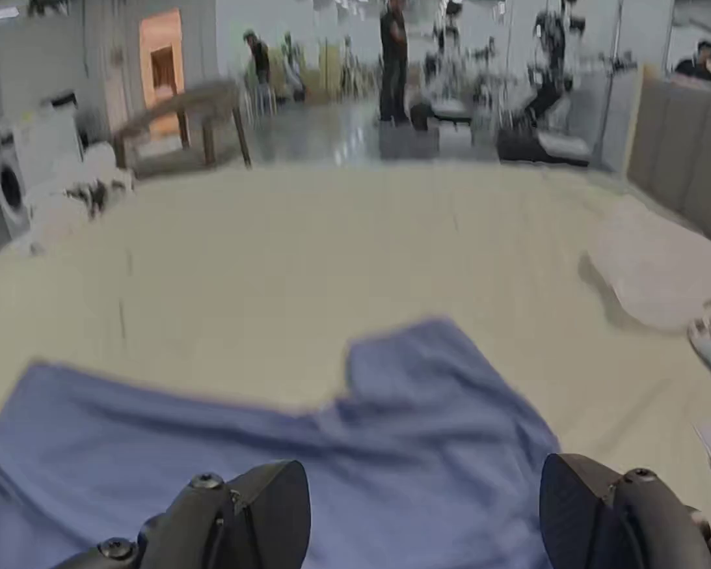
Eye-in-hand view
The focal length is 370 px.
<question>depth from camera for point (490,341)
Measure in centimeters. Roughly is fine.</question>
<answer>40 centimeters</answer>
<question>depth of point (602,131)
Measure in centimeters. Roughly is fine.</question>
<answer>275 centimeters</answer>
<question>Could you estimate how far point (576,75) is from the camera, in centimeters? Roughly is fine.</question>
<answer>194 centimeters</answer>
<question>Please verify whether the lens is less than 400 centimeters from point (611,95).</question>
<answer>yep</answer>
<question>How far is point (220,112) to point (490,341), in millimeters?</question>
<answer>1498 millimeters</answer>
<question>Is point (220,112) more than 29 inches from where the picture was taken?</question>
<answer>yep</answer>
